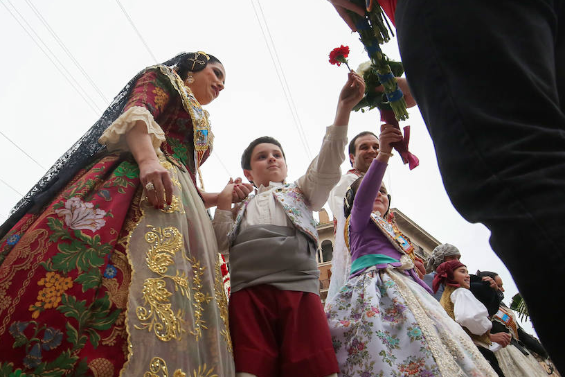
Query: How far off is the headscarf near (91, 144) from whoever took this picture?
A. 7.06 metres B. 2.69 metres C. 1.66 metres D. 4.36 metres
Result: C. 1.66 metres
